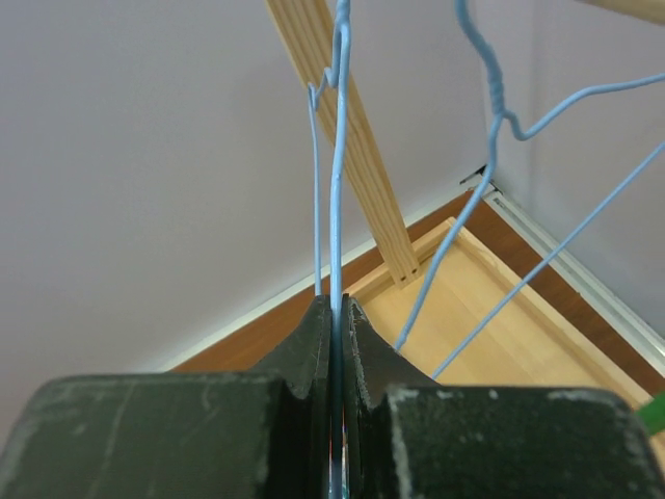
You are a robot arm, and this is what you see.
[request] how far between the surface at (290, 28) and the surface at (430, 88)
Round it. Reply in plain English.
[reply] Best guess: 34 cm.
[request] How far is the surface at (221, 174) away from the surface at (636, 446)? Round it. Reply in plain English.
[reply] Around 61 cm, point to point.
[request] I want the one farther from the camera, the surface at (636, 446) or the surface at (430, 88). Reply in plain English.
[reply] That's the surface at (430, 88).
